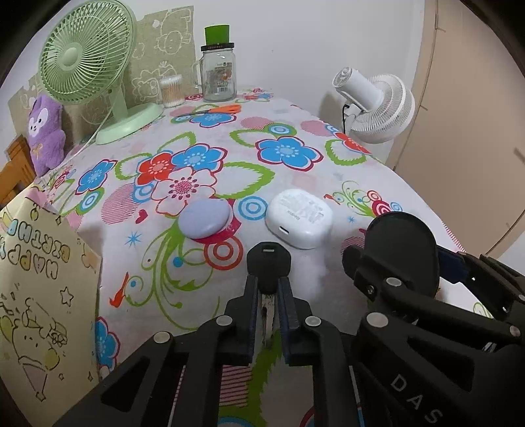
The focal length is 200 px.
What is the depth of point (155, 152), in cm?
24.3
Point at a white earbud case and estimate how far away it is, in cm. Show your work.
Location: (299, 218)
Edges: (270, 203), (327, 234)
Apparent size = sqrt((327 - 270)^2 + (234 - 203)^2) = 65 px
Actual size: about 4.9 cm
Depth = focal length * actual size / apparent size = 200 * 4.9 / 65 = 15.1 cm
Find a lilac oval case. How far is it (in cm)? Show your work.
Location: (205, 218)
Edges: (179, 229), (229, 204)
Apparent size = sqrt((229 - 179)^2 + (229 - 204)^2) = 56 px
Actual size: about 4.5 cm
Depth = focal length * actual size / apparent size = 200 * 4.5 / 56 = 16.1 cm
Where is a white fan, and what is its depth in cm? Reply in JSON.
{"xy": [377, 105], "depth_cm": 48.0}
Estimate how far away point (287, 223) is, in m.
0.143
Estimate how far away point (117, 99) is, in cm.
27.2
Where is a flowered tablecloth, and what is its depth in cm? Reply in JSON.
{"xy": [230, 158], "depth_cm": 22.5}
